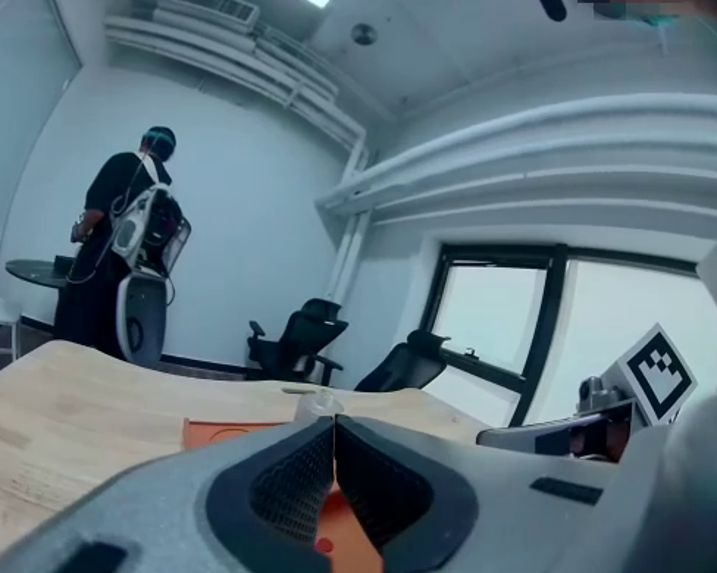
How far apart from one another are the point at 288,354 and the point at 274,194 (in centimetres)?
157.3

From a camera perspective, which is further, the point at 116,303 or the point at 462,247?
the point at 462,247

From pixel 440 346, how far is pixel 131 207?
5.856 feet

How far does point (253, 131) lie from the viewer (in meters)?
1.863

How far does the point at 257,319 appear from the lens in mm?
2052

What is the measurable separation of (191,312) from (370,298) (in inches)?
65.31

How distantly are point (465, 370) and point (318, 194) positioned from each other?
2206mm

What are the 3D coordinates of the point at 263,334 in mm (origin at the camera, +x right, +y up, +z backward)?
(-755, -380, -1642)

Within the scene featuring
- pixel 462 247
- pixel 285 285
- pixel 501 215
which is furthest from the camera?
pixel 285 285

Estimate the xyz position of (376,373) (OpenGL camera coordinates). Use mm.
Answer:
(138, -606, -1482)

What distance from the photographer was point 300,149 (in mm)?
2196

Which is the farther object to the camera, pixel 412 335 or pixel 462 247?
pixel 462 247

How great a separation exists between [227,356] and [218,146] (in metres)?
2.055

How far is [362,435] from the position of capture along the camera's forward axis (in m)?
0.084

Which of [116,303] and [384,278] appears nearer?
[116,303]

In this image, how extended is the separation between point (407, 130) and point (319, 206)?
1.290 m

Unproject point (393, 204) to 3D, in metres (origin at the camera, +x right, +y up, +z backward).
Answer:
(0.330, 0.761, -2.050)

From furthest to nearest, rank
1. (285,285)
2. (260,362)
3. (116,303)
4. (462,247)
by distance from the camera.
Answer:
(285,285) > (462,247) > (260,362) > (116,303)

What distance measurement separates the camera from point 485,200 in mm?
1455

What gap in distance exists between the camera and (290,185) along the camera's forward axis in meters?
2.161

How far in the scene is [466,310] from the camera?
1686 mm

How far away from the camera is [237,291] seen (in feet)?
6.281

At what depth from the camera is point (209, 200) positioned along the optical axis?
5.516ft
